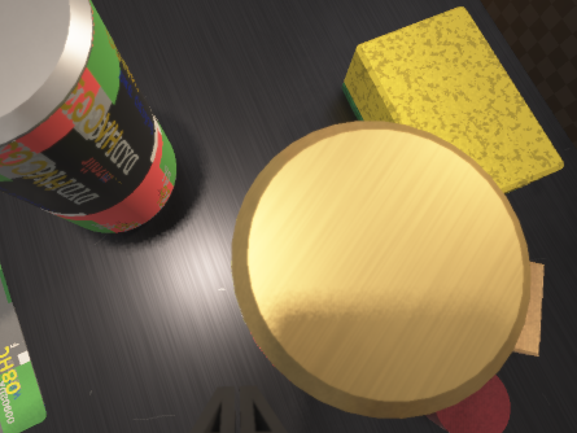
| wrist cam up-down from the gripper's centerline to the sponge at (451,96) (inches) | up: 2.1 |
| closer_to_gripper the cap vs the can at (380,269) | can |
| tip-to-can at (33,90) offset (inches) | left: 1.9, up: 2.1 and forward: 1.7 |
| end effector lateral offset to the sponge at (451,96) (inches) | right: 3.9 |
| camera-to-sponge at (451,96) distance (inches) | 7.3 |
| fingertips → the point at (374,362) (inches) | 1.2 |
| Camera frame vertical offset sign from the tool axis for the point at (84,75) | up |
